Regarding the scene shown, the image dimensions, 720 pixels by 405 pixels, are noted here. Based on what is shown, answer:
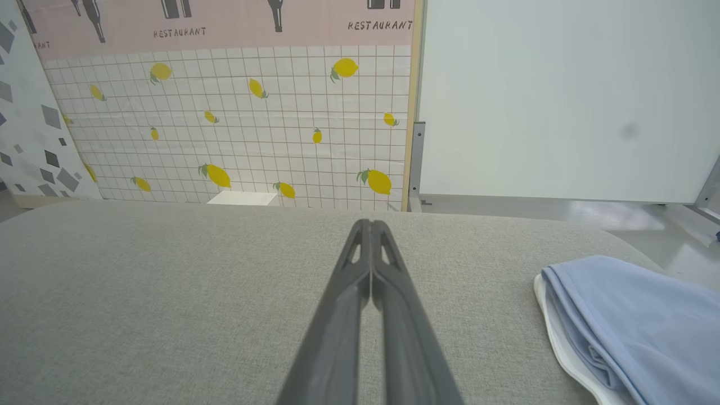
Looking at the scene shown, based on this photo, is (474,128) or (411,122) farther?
(474,128)

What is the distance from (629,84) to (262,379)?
1245mm

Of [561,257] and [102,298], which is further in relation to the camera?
[561,257]

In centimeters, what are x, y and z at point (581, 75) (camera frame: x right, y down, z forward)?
(70.1, -40.4, 86.4)

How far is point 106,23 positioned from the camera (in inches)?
31.59

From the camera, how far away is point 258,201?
961 mm

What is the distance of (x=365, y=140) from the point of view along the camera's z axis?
0.890 m

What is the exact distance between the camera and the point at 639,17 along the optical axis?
0.772 meters

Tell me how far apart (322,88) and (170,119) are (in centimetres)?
54.5

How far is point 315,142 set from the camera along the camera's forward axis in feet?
2.991

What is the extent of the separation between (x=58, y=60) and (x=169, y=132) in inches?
16.79

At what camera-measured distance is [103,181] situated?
110.5 centimetres

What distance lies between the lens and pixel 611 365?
0.193m

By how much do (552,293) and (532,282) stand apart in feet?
0.142

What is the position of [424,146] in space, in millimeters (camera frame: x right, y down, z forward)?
(234, -206, 1028)

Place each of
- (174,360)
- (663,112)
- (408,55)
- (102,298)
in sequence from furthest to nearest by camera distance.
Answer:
(663,112), (408,55), (102,298), (174,360)

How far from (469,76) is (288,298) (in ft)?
2.990

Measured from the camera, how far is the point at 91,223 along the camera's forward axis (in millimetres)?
433

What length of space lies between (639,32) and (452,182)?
0.711m

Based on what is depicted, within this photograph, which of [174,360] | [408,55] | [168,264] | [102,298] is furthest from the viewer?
[408,55]

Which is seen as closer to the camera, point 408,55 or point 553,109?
point 408,55

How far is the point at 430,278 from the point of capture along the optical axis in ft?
1.005

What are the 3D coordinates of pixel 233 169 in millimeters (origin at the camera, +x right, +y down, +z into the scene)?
(-456, -118, 997)
